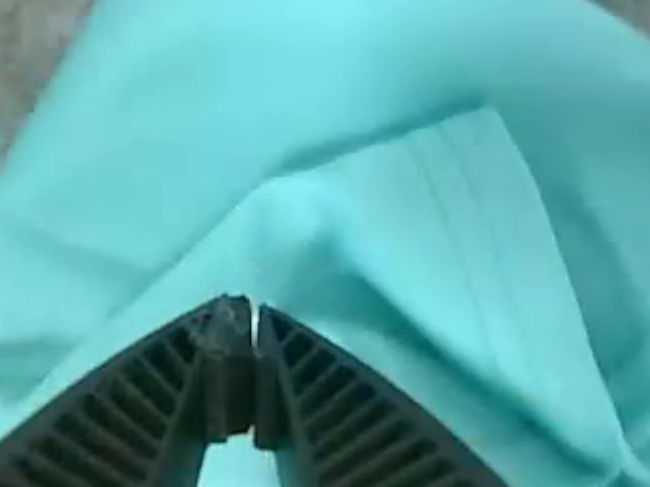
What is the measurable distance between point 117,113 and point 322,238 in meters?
0.047

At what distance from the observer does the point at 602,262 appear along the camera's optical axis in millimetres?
176

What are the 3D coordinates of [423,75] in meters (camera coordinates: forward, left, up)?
(0.170, -0.019, 0.032)

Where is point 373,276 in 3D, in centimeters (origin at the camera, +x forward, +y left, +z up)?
(16.0, -0.8, -0.6)

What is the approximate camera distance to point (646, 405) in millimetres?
178

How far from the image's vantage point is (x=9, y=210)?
174mm

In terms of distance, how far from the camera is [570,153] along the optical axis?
0.565 feet

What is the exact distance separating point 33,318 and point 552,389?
9.8cm

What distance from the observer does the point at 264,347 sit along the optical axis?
4.93 inches

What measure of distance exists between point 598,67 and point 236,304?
84 millimetres

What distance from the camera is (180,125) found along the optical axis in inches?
6.75

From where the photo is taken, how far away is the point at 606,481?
0.582ft

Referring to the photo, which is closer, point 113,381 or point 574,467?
point 113,381

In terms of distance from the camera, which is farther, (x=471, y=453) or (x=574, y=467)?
(x=574, y=467)

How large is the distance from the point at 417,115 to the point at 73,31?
7.4 centimetres

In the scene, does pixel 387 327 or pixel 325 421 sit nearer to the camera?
pixel 325 421

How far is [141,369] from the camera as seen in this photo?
0.116 m

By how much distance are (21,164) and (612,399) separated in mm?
123

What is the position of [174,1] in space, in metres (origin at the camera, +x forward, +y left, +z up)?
(0.167, 0.028, 0.045)

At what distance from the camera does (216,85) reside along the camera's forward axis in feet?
0.558
